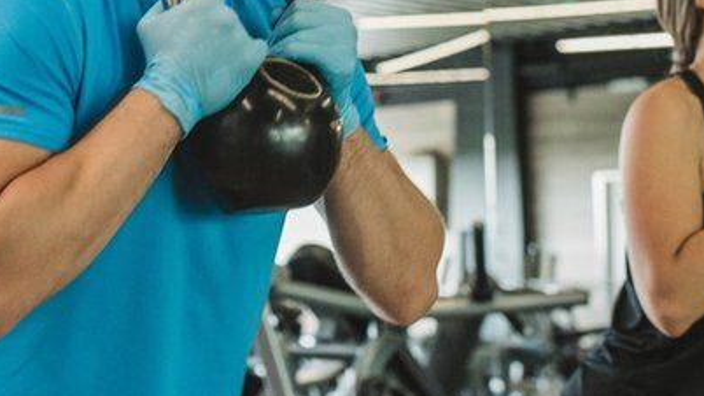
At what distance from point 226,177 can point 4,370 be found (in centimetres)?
22

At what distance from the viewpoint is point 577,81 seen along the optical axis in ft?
20.7

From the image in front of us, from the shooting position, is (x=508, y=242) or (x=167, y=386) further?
(x=508, y=242)

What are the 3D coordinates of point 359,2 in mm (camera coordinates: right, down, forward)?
(39, -1010, 7321)

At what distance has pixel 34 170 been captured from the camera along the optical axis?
3.26 ft

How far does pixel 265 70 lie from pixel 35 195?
233mm

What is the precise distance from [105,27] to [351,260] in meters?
0.34

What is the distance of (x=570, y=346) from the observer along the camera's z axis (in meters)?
6.75

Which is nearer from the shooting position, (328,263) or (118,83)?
(118,83)

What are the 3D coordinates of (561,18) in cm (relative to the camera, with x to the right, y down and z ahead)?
(94, -81, 643)

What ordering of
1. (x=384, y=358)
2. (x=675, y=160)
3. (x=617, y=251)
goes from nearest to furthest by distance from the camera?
(x=675, y=160) → (x=384, y=358) → (x=617, y=251)

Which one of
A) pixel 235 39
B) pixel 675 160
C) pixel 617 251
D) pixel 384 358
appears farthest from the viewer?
pixel 617 251

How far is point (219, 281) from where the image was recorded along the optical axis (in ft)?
3.73

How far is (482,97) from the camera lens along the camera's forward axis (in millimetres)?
6736

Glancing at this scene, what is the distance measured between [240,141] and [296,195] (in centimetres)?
6

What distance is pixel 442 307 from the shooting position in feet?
14.2

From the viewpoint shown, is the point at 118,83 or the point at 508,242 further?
the point at 508,242

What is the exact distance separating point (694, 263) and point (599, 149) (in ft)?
14.8

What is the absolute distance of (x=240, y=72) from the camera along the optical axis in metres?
1.08

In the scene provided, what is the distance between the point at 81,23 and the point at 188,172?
14 cm

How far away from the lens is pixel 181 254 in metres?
1.10

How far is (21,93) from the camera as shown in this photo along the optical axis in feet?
3.33

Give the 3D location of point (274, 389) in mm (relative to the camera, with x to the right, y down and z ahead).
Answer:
(-198, 482, 3579)
